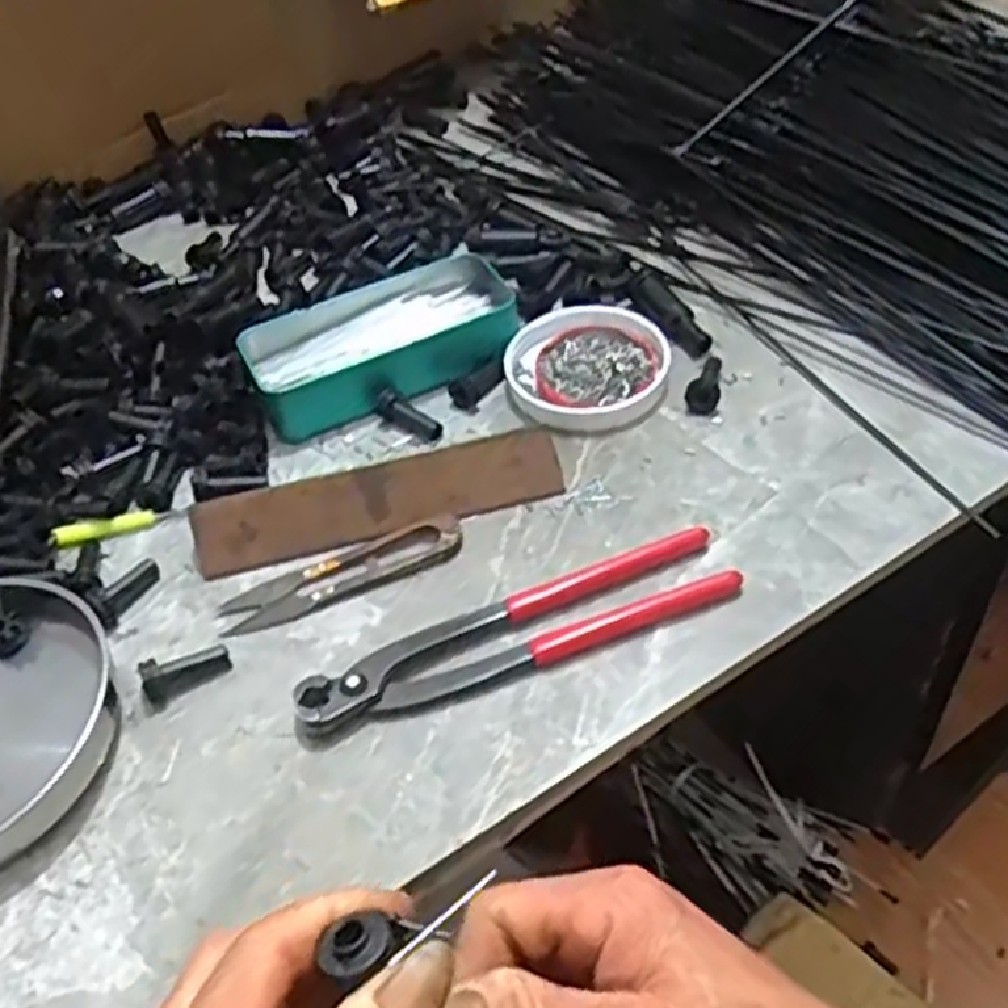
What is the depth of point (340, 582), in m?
0.476
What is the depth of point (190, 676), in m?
0.441
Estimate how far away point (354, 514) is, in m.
0.498
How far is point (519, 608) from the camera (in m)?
0.438
